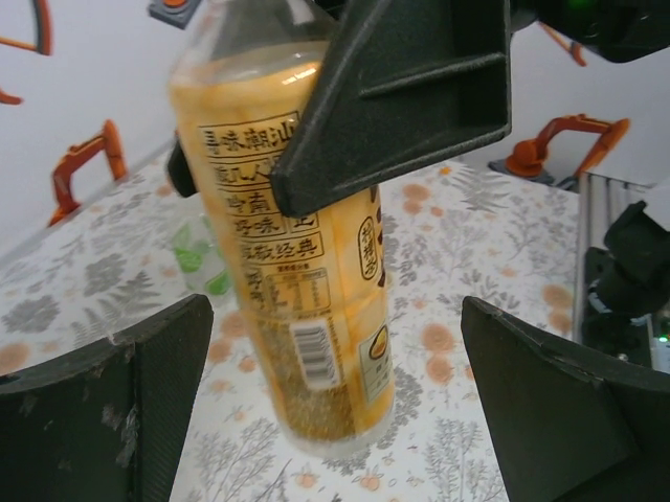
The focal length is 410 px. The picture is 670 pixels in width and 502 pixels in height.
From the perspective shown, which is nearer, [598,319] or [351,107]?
[351,107]

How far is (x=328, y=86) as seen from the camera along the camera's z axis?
0.324ft

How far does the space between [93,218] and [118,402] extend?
623mm

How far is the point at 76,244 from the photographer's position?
578 mm

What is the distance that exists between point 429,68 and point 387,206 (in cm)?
54.1

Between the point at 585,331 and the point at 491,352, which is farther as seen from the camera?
the point at 585,331

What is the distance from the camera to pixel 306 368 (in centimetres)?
15.5

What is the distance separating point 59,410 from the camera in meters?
0.07

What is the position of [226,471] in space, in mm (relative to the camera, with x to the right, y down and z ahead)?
(-97, 203, 377)

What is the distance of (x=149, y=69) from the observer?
71.3 cm

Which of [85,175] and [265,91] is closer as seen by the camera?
[265,91]

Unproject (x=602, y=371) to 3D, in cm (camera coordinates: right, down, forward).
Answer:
(5.1, 2.3, 7.7)

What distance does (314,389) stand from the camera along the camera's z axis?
0.16 meters

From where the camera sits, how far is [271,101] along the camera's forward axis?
0.338 ft

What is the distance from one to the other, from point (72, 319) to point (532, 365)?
536 millimetres

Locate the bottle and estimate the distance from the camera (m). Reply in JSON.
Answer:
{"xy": [304, 261], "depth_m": 0.129}

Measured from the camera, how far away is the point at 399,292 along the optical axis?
53.0 cm

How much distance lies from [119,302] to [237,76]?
1.590 feet
